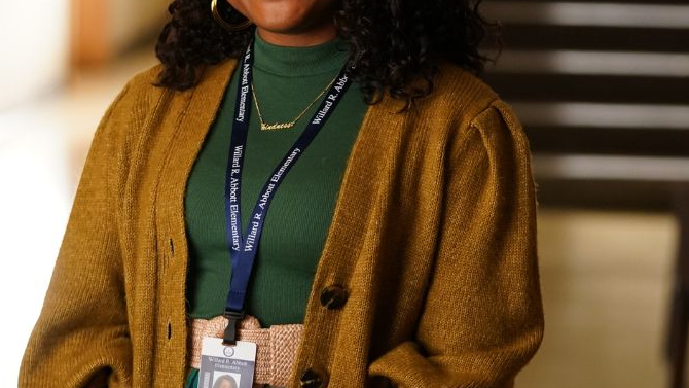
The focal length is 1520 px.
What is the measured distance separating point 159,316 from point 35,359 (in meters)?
0.16

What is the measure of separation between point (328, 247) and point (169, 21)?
42cm

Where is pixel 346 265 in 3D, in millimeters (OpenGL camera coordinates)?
(2, -75, -1622)

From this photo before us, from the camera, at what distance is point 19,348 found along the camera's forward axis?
17.3 feet

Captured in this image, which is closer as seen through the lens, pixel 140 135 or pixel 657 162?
pixel 140 135

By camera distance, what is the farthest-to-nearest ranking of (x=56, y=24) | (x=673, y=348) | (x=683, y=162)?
(x=56, y=24) → (x=683, y=162) → (x=673, y=348)

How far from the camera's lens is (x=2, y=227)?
22.2 feet

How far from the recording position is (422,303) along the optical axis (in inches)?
65.7

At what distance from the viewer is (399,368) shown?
1.61 m

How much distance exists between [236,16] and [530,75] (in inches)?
235

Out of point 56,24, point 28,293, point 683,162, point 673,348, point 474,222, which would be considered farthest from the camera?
point 56,24

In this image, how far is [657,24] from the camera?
25.5 feet

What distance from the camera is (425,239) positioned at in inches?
64.2

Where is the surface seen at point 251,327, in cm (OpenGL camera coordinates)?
(-10, -15, -166)

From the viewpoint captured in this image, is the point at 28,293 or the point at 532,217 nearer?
the point at 532,217

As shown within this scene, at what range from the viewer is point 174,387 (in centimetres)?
168

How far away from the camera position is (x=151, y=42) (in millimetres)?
12626

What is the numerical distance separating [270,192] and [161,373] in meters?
0.24

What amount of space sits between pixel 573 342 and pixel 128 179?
407 cm

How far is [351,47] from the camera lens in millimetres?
1665

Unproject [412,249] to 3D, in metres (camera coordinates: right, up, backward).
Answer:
(0.07, -0.06, -1.65)

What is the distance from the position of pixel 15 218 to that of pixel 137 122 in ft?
17.6
